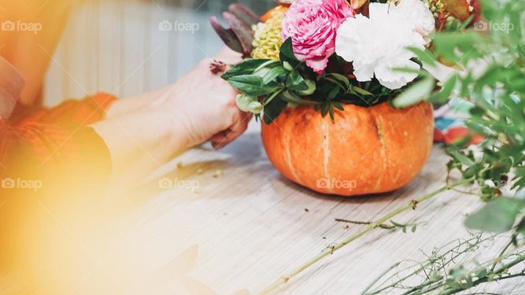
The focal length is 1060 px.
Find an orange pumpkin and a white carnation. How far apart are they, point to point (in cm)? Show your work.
Orange pumpkin: at (351, 146), depth ≈ 103.3 cm
White carnation: at (381, 45), depth ≈ 97.5 cm
Difference in the image plane ≈ 10.3 cm
Depth difference = 103.3 − 97.5 = 5.8 cm
Straight-line distance = √(difference in the image plane² + depth difference²) = √(10.3² + 5.8²) = 11.8 cm
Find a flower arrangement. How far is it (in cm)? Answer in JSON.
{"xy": [362, 0], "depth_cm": 101.5}
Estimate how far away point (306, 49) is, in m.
0.995
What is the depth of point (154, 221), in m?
1.021
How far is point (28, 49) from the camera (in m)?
1.267
